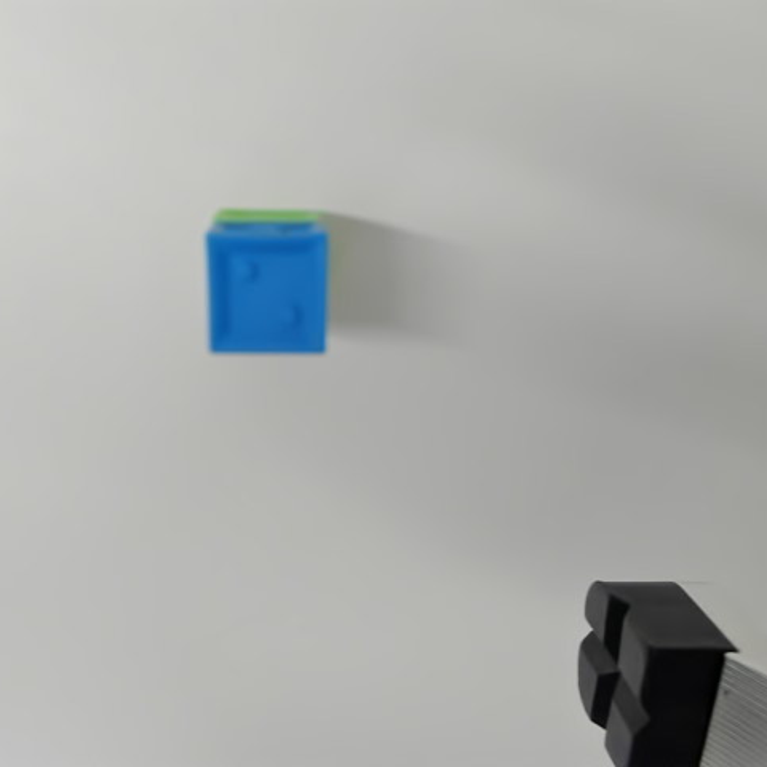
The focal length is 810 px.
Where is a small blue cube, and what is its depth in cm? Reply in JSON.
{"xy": [264, 254], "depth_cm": 35.3}
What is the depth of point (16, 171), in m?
0.437
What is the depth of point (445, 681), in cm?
52.4
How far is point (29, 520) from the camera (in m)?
0.494
